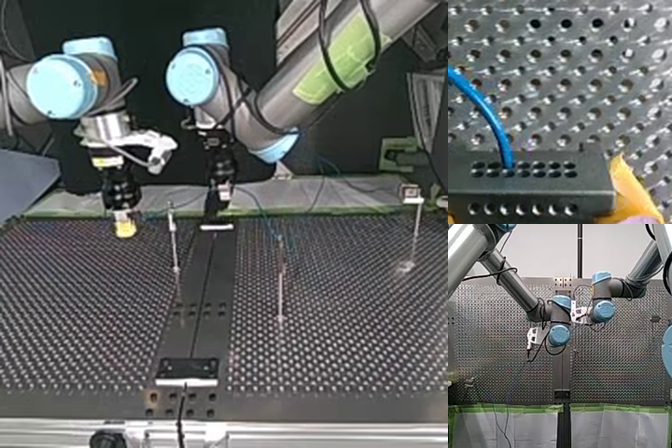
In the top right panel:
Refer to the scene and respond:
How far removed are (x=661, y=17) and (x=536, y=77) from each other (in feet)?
0.286

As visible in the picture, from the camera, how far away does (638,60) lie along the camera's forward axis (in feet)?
1.078

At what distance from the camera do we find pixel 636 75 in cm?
33.2

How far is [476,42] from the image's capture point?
321 millimetres

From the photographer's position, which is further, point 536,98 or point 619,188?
point 536,98

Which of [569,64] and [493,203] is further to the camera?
[569,64]

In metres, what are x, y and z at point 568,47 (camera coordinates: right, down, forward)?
(0.005, -0.042, 0.324)

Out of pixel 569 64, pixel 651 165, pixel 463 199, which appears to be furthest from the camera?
pixel 651 165

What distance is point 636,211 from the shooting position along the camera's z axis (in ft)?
0.381

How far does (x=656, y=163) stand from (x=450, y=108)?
148mm

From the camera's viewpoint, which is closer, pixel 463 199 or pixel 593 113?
pixel 463 199

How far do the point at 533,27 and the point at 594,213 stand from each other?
22.2 cm

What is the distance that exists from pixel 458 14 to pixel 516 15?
0.037 meters

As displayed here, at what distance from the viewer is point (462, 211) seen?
4.46 inches

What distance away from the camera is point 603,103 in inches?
13.32

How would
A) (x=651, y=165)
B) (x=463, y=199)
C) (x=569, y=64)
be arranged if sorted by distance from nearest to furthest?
1. (x=463, y=199)
2. (x=569, y=64)
3. (x=651, y=165)

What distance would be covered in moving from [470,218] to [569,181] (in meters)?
0.024

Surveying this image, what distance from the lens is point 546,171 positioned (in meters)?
0.120

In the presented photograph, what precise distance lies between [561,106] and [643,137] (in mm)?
59

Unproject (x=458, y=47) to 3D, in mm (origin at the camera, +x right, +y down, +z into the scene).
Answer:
(-66, -42, 322)

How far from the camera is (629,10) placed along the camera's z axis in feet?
1.040

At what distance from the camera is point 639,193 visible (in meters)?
0.122

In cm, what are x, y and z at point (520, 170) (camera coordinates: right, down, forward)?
(-1.0, 1.4, 12.0)
